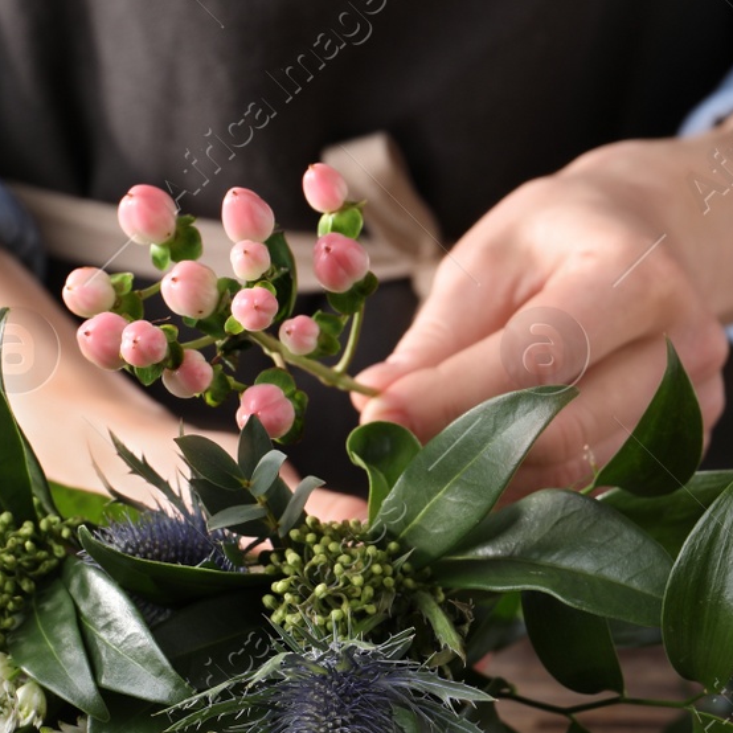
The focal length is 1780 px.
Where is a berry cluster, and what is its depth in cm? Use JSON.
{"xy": [233, 302], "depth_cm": 39.3}
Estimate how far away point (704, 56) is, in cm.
77.8
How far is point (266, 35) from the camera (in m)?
0.683
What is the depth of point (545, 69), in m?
0.713
